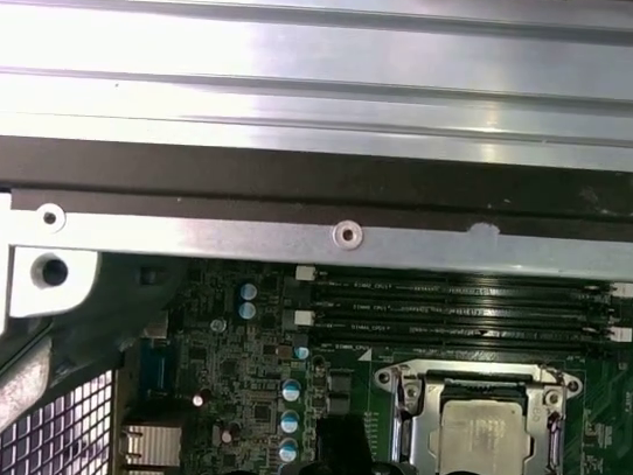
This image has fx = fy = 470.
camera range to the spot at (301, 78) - 254 millimetres
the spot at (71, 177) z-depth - 76 millimetres
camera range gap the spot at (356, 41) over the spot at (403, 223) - 176 millimetres
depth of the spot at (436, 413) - 216 millimetres
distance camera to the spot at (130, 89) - 254 millimetres
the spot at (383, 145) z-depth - 258 millimetres
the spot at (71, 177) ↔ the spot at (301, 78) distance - 196 millimetres
